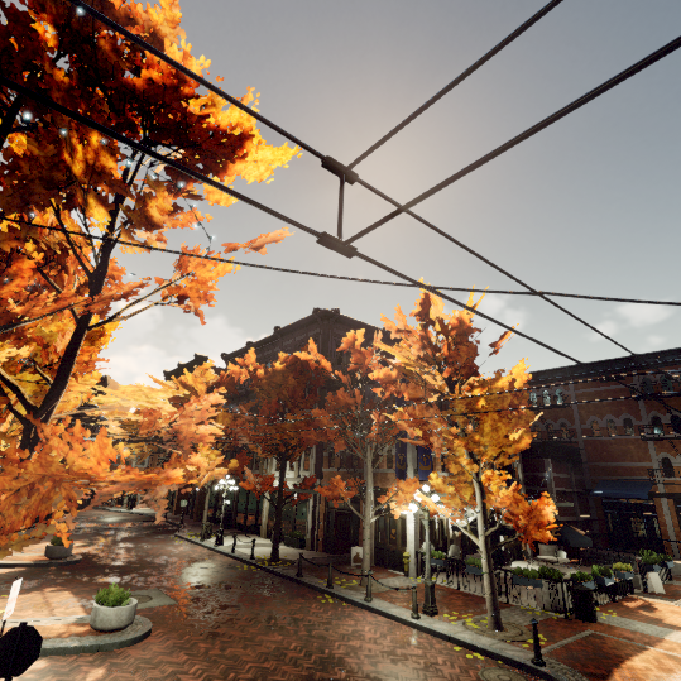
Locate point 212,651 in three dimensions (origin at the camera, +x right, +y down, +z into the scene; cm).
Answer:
(-299, 719, 969)

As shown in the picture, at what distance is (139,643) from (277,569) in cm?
880

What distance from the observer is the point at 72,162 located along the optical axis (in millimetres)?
4891

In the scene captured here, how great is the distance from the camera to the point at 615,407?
92.8ft

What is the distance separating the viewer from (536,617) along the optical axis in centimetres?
1334

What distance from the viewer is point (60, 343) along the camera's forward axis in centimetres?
684

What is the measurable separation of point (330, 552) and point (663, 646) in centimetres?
1463

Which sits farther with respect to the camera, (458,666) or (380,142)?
(458,666)

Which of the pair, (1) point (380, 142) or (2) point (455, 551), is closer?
(1) point (380, 142)

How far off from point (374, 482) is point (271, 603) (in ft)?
27.9

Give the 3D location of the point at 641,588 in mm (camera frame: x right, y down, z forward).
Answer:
(12698, 10437, 18064)

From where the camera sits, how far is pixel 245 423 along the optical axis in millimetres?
27660

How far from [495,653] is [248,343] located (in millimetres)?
27941

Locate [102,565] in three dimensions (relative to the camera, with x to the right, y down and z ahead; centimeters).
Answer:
(-1014, 952, 1741)

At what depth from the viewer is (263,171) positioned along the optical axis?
8.08 m

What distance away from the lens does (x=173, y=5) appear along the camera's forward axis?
5116mm

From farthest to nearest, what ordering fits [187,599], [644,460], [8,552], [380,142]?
1. [644,460]
2. [187,599]
3. [8,552]
4. [380,142]

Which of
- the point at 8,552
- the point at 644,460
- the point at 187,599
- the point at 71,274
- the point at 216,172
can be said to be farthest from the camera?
the point at 644,460

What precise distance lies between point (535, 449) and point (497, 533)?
39.3ft

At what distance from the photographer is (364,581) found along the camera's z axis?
15857 mm

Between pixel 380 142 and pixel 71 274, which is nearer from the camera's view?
pixel 380 142

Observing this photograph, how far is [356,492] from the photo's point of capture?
18183mm

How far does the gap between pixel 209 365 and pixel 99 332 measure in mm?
21364
